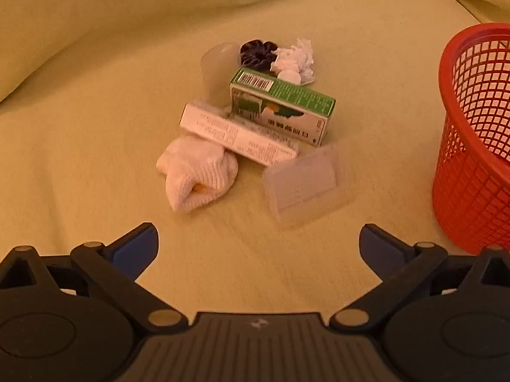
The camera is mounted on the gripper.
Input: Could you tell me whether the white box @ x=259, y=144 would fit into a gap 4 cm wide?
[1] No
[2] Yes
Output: 2
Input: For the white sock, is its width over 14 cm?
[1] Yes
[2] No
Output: 2
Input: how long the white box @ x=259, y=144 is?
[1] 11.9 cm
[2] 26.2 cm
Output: 1
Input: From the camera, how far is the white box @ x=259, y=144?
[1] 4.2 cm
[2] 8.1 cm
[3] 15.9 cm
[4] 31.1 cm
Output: 4
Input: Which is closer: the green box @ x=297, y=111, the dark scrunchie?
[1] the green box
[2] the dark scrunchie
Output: 1
